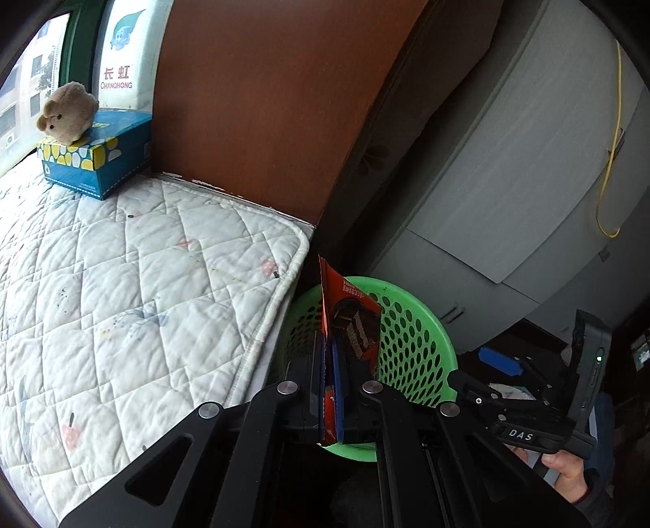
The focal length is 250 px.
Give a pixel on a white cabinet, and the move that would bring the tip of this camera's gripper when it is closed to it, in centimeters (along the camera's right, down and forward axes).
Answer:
[528, 183], offset (46.7, -24.8, 26.8)

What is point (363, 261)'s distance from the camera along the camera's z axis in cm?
76.7

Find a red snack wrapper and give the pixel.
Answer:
[352, 317]

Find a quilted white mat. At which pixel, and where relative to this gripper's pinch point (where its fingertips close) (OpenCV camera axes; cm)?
(122, 293), offset (-20.8, -1.8, 6.5)

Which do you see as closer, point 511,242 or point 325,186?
point 325,186

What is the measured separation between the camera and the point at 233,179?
320mm

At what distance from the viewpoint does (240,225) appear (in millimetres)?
302

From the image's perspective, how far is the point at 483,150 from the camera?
1.288ft

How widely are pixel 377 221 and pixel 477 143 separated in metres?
0.384

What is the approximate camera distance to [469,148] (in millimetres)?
402

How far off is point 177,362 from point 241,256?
0.455ft

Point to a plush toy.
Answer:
[67,112]

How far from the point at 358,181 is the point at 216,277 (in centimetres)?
48.3

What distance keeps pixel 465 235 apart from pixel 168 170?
652 millimetres

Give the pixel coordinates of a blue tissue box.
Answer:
(98, 159)

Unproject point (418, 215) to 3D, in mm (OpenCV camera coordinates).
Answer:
(224, -145, 553)

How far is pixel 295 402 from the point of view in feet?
0.238

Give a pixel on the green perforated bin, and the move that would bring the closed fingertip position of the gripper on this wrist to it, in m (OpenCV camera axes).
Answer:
[410,333], offset (0.151, 0.065, 0.280)

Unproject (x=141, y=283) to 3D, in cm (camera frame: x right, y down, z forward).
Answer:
(-19.1, 0.7, 21.2)

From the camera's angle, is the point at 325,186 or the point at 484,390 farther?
the point at 325,186

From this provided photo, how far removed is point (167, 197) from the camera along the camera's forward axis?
0.954 feet

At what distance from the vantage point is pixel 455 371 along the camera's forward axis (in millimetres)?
189

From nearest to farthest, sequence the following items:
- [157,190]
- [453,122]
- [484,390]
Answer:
1. [484,390]
2. [157,190]
3. [453,122]
